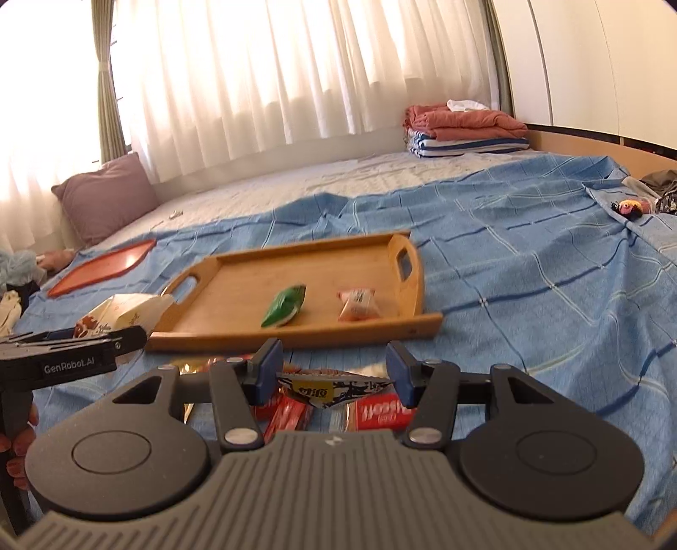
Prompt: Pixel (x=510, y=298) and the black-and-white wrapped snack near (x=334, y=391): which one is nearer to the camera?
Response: The black-and-white wrapped snack near (x=334, y=391)

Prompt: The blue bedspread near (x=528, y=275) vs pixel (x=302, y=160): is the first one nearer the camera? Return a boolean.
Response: True

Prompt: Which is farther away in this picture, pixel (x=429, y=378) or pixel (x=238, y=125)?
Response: Pixel (x=238, y=125)

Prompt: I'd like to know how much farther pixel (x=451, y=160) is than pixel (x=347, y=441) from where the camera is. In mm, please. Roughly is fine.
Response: 1120 mm

